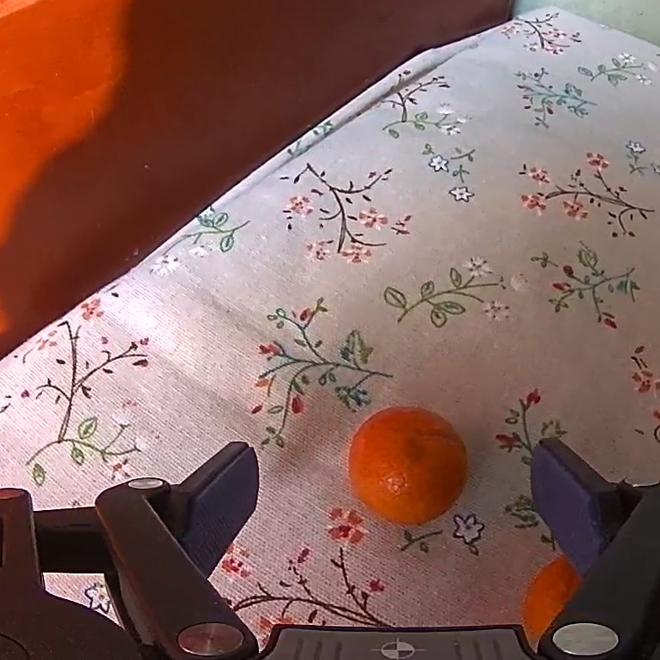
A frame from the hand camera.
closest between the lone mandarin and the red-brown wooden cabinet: the lone mandarin
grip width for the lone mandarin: 0.033 m
